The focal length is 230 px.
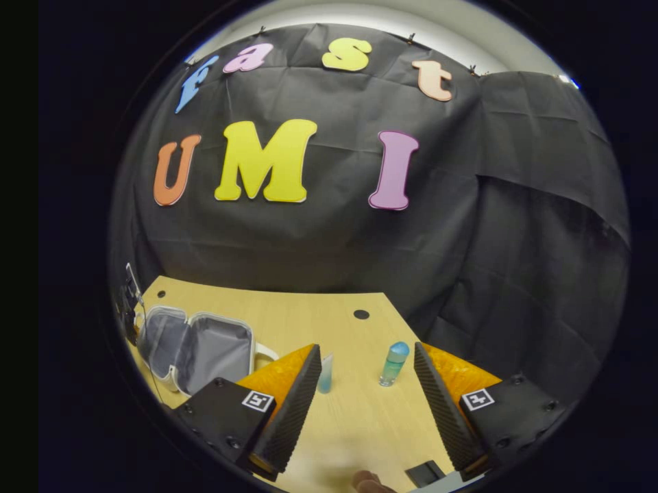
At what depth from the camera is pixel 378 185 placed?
0.741 m

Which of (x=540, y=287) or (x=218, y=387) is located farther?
(x=540, y=287)

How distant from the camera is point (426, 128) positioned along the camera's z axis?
0.696 metres

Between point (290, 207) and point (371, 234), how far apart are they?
312 millimetres

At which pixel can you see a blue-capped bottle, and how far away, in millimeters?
(394, 363), 383 millimeters

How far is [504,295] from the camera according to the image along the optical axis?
2.332 ft

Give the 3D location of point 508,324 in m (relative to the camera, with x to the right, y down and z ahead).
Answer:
(0.751, 0.360, 0.669)

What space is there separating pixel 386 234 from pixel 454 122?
2.082 ft

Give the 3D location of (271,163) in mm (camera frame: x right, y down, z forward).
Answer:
(-200, -318, 702)

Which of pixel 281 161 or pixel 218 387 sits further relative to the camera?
pixel 281 161

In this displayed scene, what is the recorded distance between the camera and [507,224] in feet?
2.352

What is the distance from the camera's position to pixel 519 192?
0.651 meters

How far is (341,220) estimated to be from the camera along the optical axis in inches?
30.79

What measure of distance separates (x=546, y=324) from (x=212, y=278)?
4.382ft

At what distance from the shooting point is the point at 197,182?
679 mm

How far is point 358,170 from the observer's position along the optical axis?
0.719m

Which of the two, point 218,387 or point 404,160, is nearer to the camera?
point 218,387

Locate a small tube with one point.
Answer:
(325,373)

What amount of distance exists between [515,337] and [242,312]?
1.087 meters
